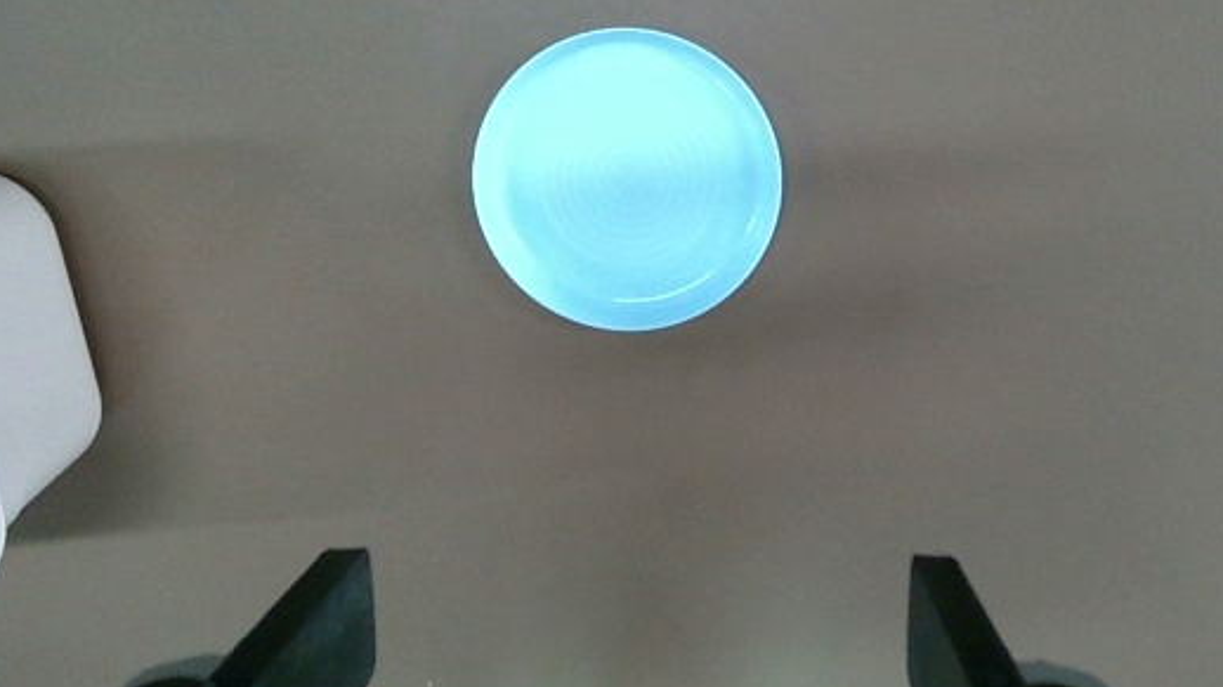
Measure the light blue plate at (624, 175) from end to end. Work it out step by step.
Real size ≈ 18.4 cm
Edges: (473, 179), (780, 179)
Size in pixels = 780 - 473 = 307 px
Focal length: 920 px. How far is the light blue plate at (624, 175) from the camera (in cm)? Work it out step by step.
Distance = focal length × real size / size in pixels = 920 × 18.4 / 307 = 55.1 cm
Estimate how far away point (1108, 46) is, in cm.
55.1
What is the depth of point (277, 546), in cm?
62.2
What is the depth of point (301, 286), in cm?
57.5
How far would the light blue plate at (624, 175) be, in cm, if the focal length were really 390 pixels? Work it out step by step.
Distance = focal length × real size / size in pixels = 390 × 18.4 / 307 = 23.4 cm
